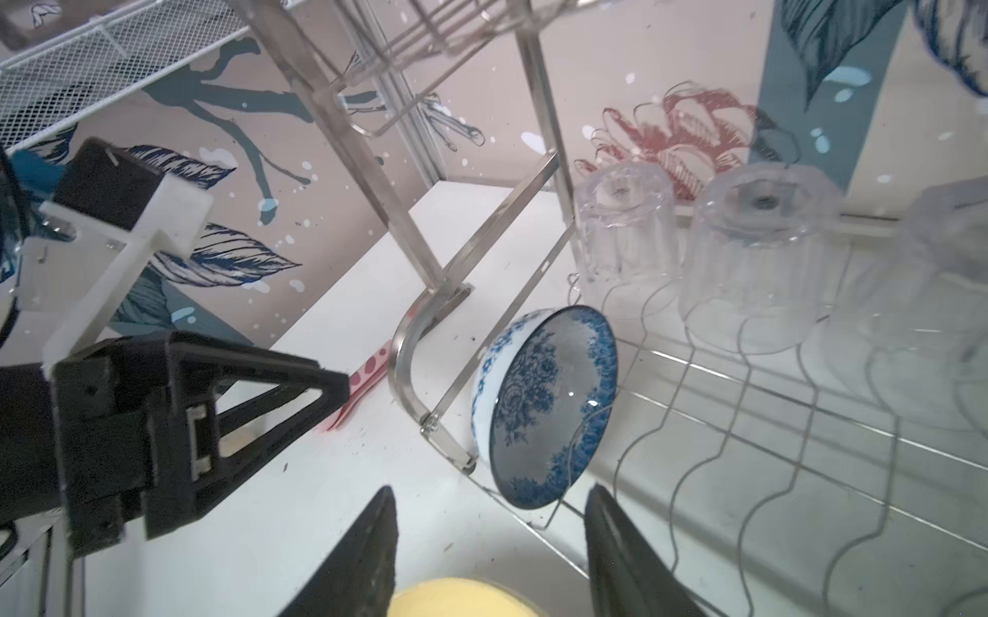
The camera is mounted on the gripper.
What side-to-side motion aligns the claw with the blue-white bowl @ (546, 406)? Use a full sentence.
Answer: In the left-right direction, the blue-white bowl @ (546, 406) is displaced from the claw by 1.6 in right.
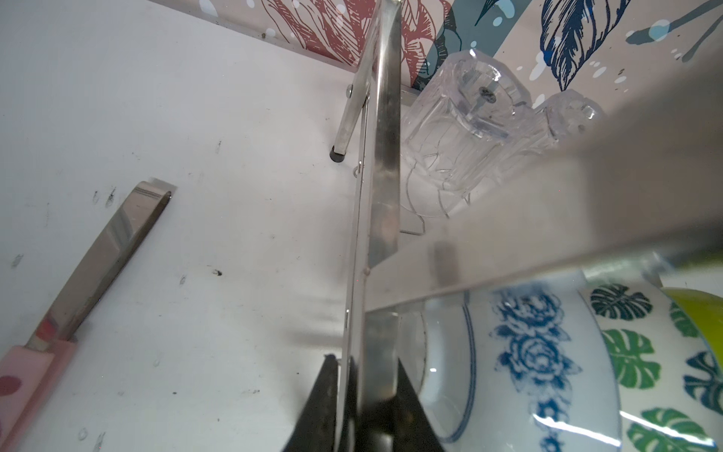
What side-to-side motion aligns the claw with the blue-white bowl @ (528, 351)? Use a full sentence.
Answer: In the left-right direction, the blue-white bowl @ (528, 351) is displaced from the claw by 2.5 in right.
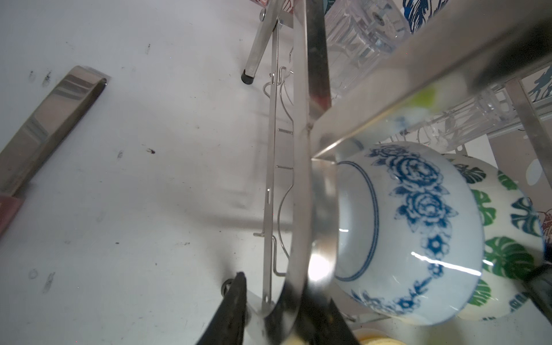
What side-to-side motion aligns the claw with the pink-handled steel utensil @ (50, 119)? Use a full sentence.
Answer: In the left-right direction, the pink-handled steel utensil @ (50, 119) is displaced from the claw by 6.7 in left.
